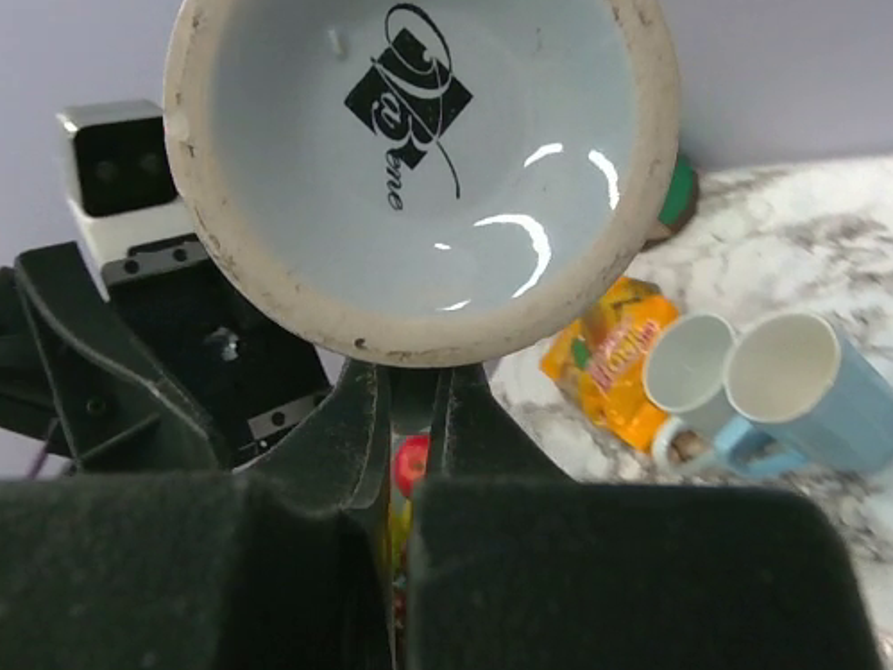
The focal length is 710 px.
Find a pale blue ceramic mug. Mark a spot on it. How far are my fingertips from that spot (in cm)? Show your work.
Where the fingertips would meet: pixel (425, 349), depth ≈ 14.9 cm
Pale blue ceramic mug: pixel (845, 403), depth ≈ 43.4 cm
Forward = object depth - fingertip depth = 43.4 - 14.9 = 28.5 cm
Right of the fingertips ≈ 25.0 cm
Down from the fingertips ≈ 7.2 cm
Distance = √(forward² + right² + down²) = √(28.5² + 25.0² + 7.2²) = 38.6 cm
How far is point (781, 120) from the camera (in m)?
0.67
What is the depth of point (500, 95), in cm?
11.3
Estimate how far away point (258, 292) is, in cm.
10.6
